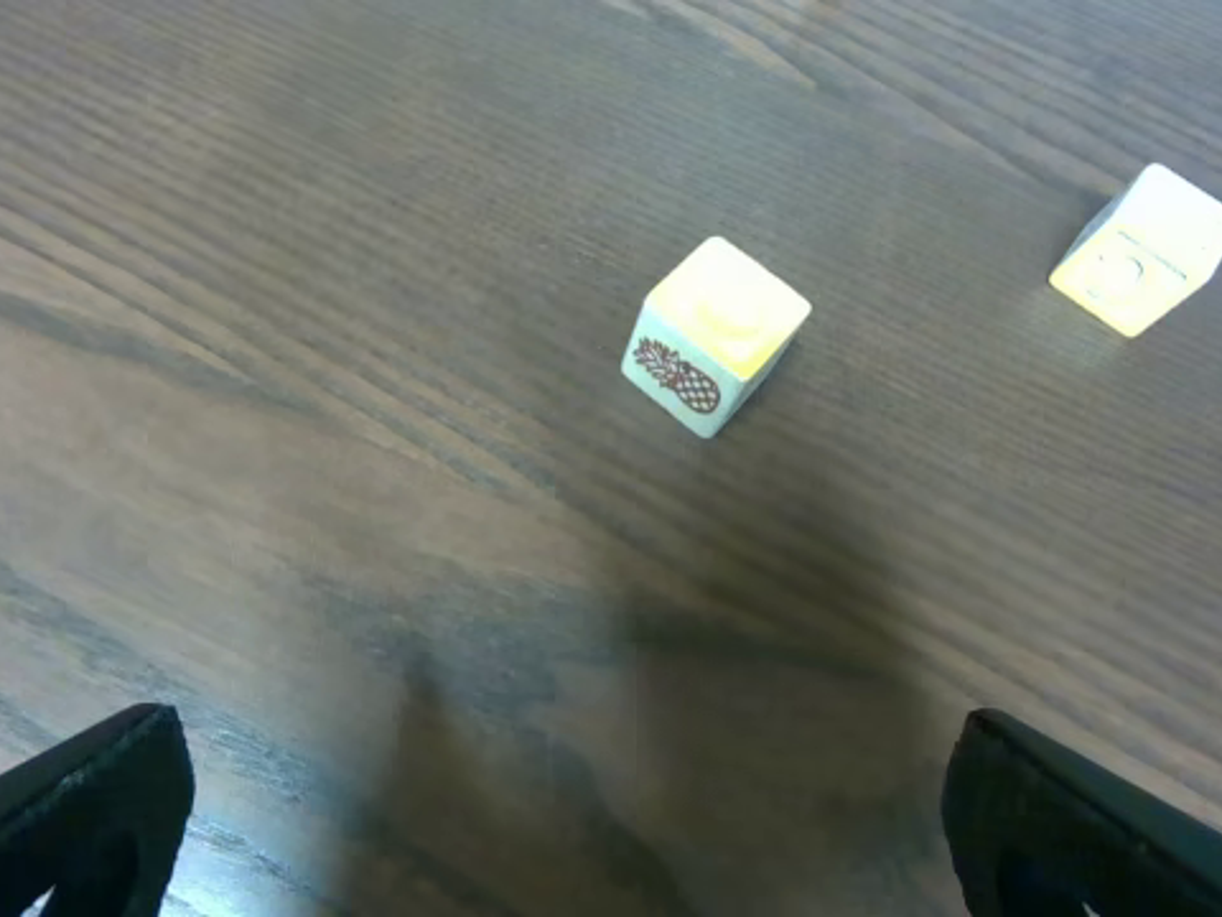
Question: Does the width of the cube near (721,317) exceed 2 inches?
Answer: Nope

